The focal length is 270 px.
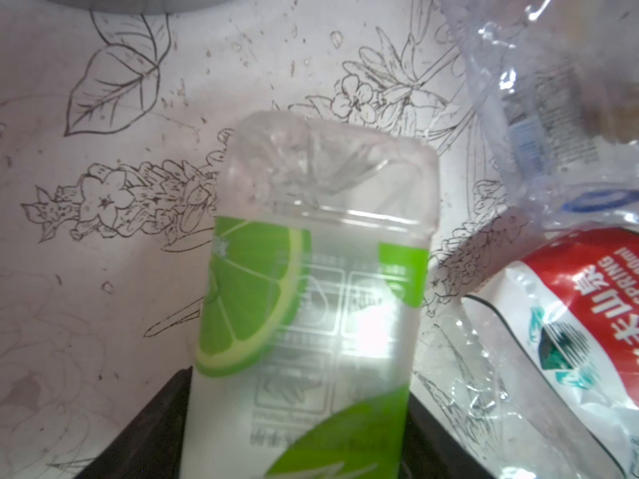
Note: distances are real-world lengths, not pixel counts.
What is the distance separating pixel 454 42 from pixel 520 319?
120 millimetres

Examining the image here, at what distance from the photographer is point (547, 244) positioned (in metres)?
0.130

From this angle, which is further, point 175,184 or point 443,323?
point 443,323

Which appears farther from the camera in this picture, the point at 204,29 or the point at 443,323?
the point at 443,323

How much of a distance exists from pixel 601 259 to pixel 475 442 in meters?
0.099

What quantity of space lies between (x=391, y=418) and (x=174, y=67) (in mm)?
130

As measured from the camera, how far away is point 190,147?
10.0 centimetres

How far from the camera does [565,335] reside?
0.119 meters

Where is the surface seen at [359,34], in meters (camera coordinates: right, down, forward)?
(0.017, -0.085, 0.120)

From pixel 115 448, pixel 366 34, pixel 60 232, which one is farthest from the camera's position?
pixel 366 34

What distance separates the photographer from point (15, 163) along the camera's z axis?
82mm

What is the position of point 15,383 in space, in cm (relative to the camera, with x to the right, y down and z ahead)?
(-11.0, 4.9, 8.5)

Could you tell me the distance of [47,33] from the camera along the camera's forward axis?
83 mm

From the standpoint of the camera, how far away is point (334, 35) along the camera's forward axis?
117 millimetres

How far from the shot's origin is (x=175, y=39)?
9.7cm

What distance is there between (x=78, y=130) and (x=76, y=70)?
2.1 centimetres

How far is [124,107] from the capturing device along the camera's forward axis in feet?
0.303
